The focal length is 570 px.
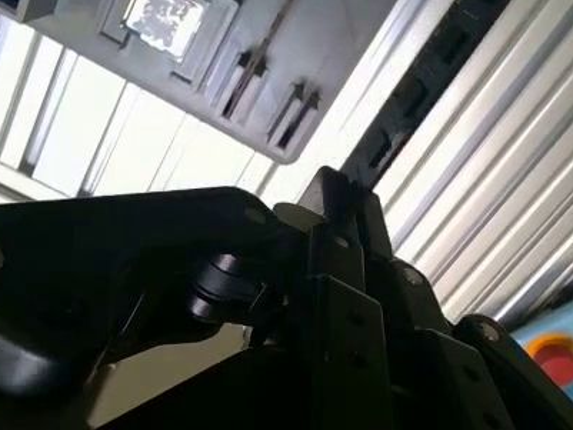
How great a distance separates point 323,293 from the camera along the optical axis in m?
0.092

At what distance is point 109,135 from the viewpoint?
36.1 centimetres

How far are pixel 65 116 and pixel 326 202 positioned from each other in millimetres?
268

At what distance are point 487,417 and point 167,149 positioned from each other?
0.311m

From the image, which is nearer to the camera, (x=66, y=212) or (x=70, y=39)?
(x=66, y=212)

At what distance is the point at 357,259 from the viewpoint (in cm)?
11.1

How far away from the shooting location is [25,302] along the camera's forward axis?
0.071 m

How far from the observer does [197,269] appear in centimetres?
10.2

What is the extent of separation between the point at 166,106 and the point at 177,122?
1.2cm

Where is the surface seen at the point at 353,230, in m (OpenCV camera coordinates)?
(0.015, 0.004, 0.127)

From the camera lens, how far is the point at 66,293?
75mm

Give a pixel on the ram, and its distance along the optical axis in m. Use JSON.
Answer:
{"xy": [445, 46], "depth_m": 0.137}

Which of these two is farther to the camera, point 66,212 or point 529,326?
point 529,326

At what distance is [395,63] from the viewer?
329 mm

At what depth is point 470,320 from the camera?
4.39 inches

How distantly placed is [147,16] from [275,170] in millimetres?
118

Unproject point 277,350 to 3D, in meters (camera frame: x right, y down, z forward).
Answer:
(-0.001, 0.021, 0.088)

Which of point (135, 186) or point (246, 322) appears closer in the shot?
point (246, 322)
